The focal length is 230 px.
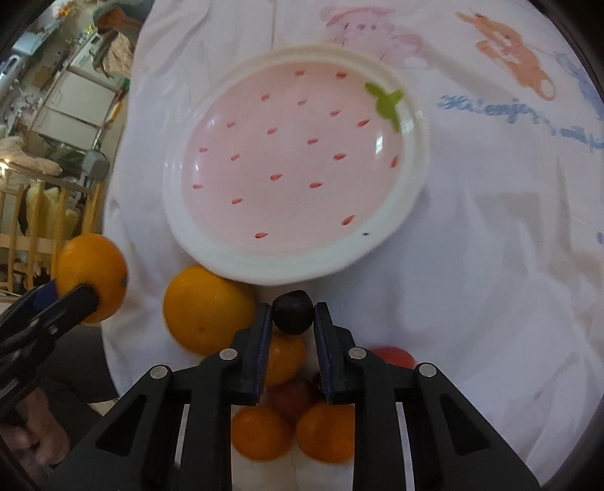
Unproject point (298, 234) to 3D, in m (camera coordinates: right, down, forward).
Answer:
(0.004, -0.011, 0.149)

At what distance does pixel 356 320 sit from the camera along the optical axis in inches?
5.27

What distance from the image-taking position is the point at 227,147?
18.2cm

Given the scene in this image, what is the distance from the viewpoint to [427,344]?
4.51 inches

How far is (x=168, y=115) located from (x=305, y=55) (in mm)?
159

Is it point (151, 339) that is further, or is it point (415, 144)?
point (151, 339)

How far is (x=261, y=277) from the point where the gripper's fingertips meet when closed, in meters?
0.029

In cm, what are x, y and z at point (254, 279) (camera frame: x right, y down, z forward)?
(-2.2, 1.6, 13.0)

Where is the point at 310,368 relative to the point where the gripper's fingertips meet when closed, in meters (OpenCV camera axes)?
(0.010, 0.039, 0.007)

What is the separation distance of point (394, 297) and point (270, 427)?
0.369 ft

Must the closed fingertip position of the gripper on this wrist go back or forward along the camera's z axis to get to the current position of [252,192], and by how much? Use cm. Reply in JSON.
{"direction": "forward", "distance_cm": 4.2}

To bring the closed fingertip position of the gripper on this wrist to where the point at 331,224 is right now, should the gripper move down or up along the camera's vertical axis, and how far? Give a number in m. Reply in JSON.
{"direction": "up", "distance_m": 0.053}

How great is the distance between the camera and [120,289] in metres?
0.122

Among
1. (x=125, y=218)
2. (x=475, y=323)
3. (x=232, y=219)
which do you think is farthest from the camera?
(x=125, y=218)

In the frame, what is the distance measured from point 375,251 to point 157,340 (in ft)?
0.631

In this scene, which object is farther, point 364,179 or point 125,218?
point 125,218

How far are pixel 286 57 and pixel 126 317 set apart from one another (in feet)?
0.948

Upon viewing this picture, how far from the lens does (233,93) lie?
173mm

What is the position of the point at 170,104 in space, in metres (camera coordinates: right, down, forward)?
(-0.142, -0.170, 0.201)

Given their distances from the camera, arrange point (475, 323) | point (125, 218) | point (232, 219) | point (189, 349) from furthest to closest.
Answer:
point (125, 218), point (232, 219), point (189, 349), point (475, 323)

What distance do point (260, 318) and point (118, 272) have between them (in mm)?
102

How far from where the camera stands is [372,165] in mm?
140

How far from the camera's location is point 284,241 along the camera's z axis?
15.0cm

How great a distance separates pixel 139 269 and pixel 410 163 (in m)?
0.235

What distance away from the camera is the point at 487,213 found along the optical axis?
0.107 m

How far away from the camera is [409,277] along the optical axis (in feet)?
0.407

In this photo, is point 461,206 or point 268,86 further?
point 268,86
